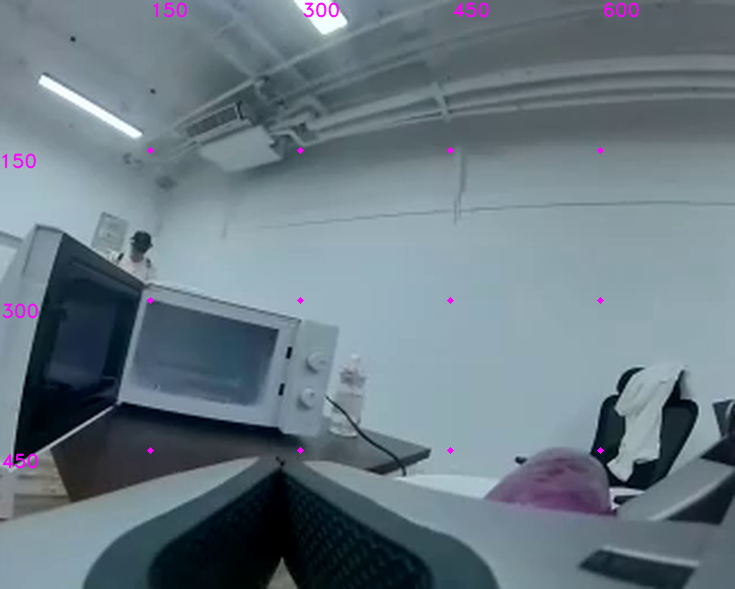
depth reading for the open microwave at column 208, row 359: 0.63 m
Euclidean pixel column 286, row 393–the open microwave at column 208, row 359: 0.17 m
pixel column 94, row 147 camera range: 3.41 m
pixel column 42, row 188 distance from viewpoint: 2.91 m
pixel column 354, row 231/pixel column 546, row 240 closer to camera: pixel column 546, row 240
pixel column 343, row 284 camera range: 2.77 m
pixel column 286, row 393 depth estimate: 0.68 m
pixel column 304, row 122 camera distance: 2.74 m
